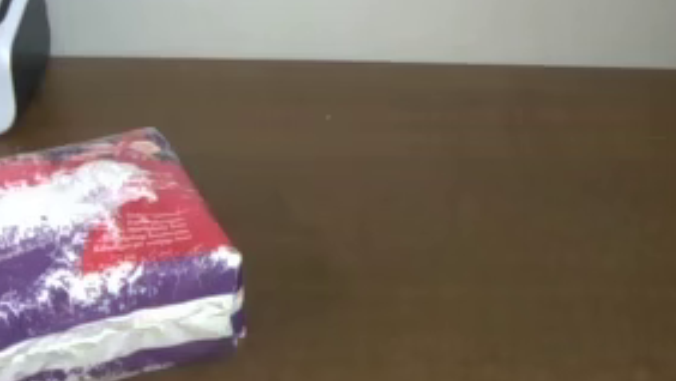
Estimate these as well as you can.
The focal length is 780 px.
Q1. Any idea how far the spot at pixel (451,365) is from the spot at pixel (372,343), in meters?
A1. About 0.036 m

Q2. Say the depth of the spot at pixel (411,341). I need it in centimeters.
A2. About 35.1 cm

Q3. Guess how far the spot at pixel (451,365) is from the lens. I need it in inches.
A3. About 13.3 in

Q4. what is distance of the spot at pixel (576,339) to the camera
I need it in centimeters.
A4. About 35.1 cm

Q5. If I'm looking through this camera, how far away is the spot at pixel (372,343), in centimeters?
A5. About 35.0 cm

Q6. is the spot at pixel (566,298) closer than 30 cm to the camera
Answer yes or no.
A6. No

